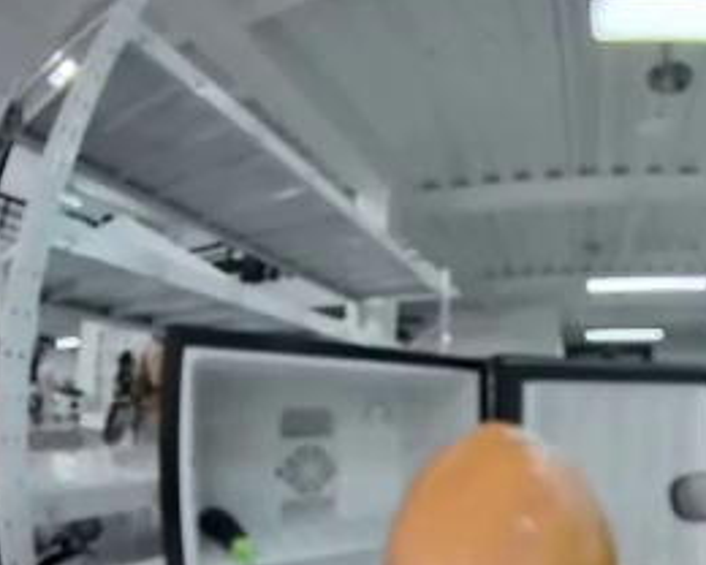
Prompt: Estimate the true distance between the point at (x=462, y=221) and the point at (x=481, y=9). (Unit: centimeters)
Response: They're about 208.6 centimeters apart.

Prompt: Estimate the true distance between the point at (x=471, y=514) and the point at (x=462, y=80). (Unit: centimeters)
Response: They're about 238.7 centimeters apart.

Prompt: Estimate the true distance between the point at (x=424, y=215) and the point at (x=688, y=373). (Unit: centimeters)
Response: They're about 287.2 centimeters apart.

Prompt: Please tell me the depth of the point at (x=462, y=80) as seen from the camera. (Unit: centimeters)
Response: It's 211.5 centimeters away.

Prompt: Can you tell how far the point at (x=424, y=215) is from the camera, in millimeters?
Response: Approximately 3273 millimeters.

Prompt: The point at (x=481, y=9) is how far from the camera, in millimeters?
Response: Around 1681 millimeters.

